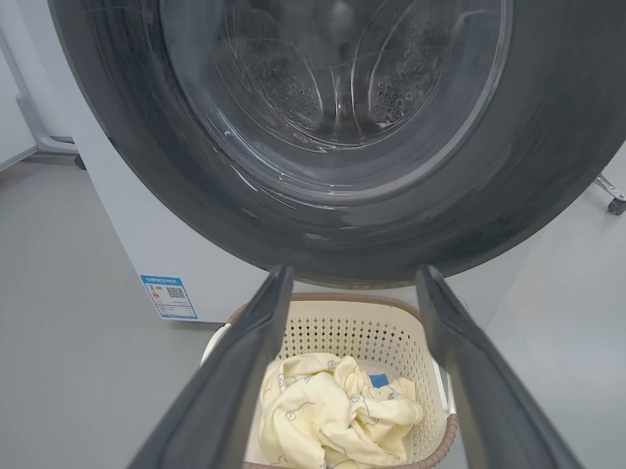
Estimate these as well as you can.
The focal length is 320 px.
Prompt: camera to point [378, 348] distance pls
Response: 50.8 cm

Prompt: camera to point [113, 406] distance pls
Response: 51.8 cm

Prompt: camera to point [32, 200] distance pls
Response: 100.5 cm

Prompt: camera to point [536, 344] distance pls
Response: 55.4 cm

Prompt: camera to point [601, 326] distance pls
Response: 57.5 cm

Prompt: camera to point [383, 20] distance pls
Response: 30.8 cm

